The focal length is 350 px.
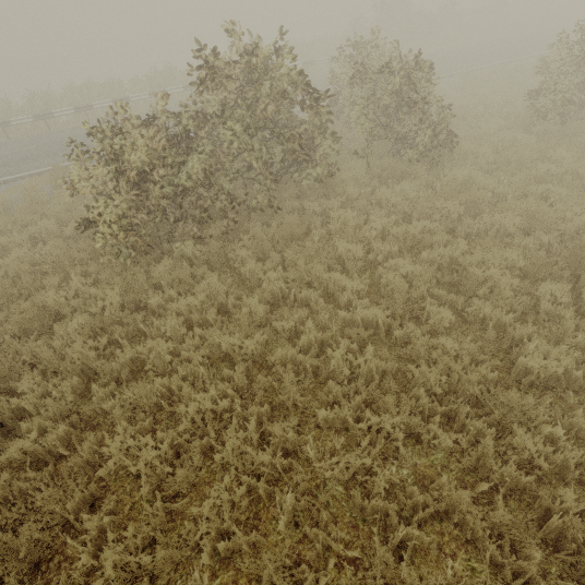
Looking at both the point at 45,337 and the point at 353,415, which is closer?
the point at 353,415

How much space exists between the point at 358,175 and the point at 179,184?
14.6ft

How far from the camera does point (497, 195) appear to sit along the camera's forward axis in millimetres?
8547

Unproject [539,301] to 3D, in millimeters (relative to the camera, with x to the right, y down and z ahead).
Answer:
(3822, 144, 5664)

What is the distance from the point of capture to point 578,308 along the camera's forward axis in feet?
18.6

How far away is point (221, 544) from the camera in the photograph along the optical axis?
3280 mm

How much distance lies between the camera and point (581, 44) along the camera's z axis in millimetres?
10608

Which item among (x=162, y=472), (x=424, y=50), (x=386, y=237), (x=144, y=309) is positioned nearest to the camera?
(x=162, y=472)

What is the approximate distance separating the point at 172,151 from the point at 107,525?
6.15m

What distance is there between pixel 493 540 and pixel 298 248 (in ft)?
15.6

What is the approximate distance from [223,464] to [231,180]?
539cm

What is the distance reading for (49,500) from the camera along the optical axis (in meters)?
3.45

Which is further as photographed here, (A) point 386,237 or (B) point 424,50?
(B) point 424,50

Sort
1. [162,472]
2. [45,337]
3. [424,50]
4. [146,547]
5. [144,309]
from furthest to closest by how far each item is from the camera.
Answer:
[424,50] → [144,309] → [45,337] → [162,472] → [146,547]

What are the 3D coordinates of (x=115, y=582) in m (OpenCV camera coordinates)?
(-1.52, 2.47, 2.89)

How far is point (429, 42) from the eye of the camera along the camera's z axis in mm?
29553

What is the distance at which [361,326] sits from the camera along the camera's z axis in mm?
5411

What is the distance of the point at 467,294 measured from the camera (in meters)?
5.96

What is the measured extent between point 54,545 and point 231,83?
25.2 ft

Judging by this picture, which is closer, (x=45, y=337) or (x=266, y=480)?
(x=266, y=480)

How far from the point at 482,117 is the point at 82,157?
42.8 ft

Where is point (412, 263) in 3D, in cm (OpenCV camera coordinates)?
(211, -52, 637)

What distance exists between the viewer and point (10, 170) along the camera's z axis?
499 inches
